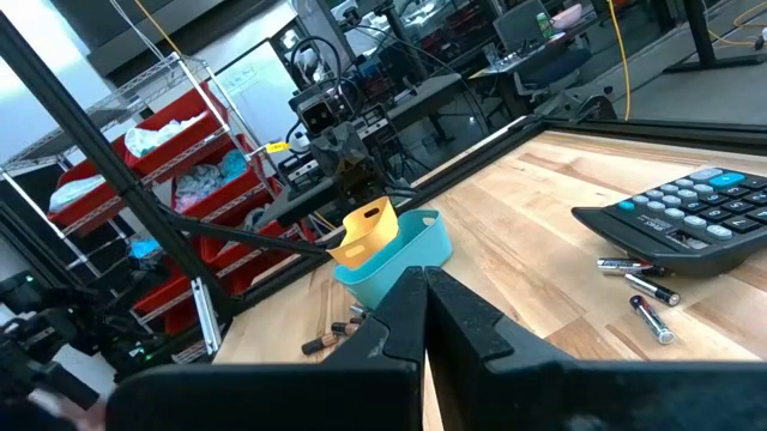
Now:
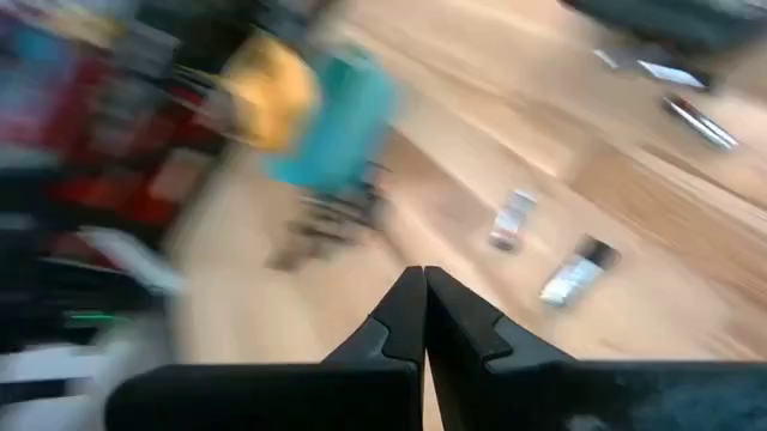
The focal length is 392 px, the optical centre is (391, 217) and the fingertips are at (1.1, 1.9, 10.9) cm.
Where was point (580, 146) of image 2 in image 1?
[566, 318]
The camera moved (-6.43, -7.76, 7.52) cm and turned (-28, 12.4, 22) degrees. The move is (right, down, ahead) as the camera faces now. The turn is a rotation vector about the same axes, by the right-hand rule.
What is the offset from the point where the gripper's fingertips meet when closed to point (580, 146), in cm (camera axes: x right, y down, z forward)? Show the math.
Same point in image 1: (566, 318)
Lens distortion: small
Corrected for the turn = (566, 318) rotated by (28, -12.4, -22) degrees = (463, 71)
Parallax in x = 463 - 580 = -117 px
Pixels from centre = 463 - 391 = 72 px
Depth = (focal length · move right - pixels from centre · move ahead) / parallax = (392 · (-6.43) - 72 · 7.52) / (-117) = (-2520.56 - 541.44) / (-117) = -3062 / (-117) = 26.2 cm
Right of the camera = (x - centre x) · depth / focal length = (580 - 391) · 26.2 / 392 = 12.6 cm
Down from the camera = (y - centre y) · depth / focal length = (146 - 217) · 26.2 / 392 = -4.7 cm
From the fingertips = (right, down, depth) - fingertips = (12.6, -4.7, 26.2) - (1.1, 1.9, 10.9) = (11.5, -6.6, 15.3) cm
Between the fingers? no
